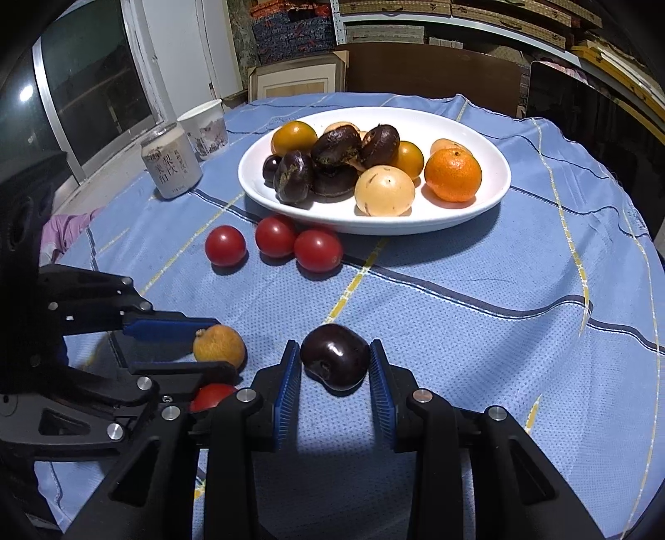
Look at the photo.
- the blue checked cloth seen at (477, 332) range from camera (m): 0.128
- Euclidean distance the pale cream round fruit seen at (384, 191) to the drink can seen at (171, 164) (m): 0.253
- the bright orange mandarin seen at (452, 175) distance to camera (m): 0.160
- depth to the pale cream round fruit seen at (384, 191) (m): 0.157
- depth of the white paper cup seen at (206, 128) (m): 0.286
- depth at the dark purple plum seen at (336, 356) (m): 0.108
